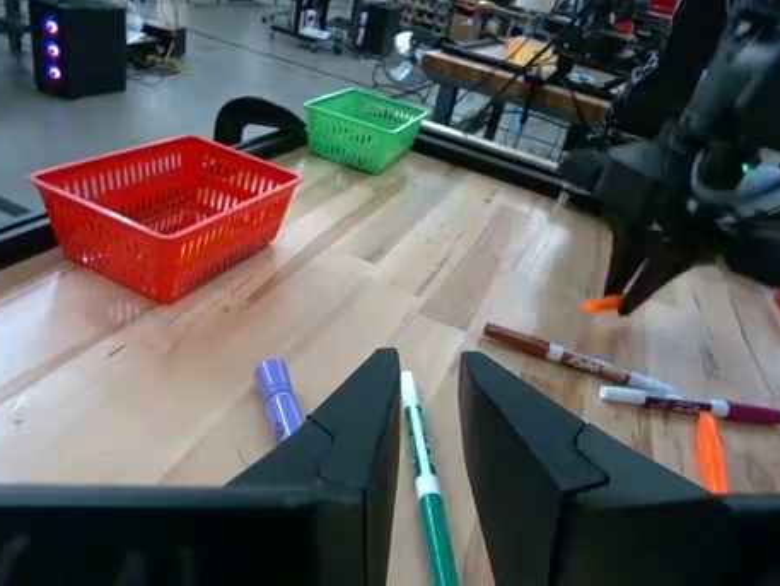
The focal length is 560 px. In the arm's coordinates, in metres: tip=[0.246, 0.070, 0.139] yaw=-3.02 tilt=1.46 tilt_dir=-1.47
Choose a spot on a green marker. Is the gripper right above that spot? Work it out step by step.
Green marker: pixel (425, 482)
Going straight down, the gripper lands: below the picture
Offset right in the picture ≈ 0.036 m
Offset up in the picture ≈ 0.103 m
Picture right, in the arm's axes = (cos(yaw), sin(yaw)) = (cos(-3.02), sin(-3.02)) = (-0.993, -0.121)
Picture up, in the arm's axes = (-sin(yaw), cos(yaw)) = (0.121, -0.993)
Move = offset right * picture right + offset up * picture up = 0.036 * (-0.993, -0.121) + 0.103 * (0.121, -0.993) = (-0.023, -0.107) m
New position = tip + move = (0.246, 0.070) + (-0.023, -0.107) = (0.223, -0.037) m
Length of the move = sqrt((-0.023)^2 + (-0.107)^2) = 0.109 m
Lined up (within 0.02 m)? 0.109 >= 0.02, so no
